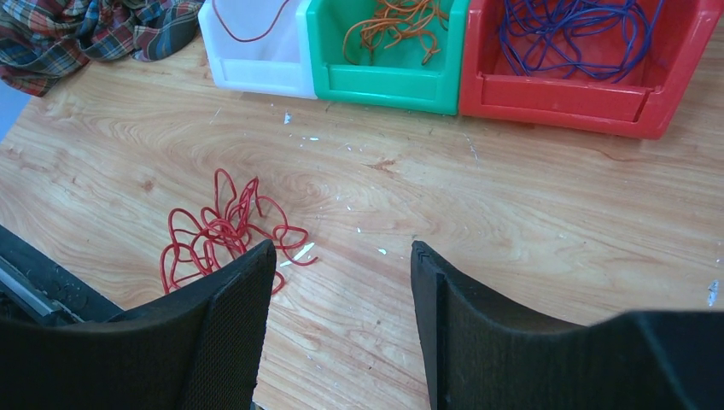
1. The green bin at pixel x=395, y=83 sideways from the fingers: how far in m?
Right 0.033m
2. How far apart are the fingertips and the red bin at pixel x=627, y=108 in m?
~0.190m
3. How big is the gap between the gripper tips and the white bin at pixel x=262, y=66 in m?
~0.240m
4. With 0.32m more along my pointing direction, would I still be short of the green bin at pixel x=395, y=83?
No
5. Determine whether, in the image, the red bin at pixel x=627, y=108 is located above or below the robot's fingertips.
Above
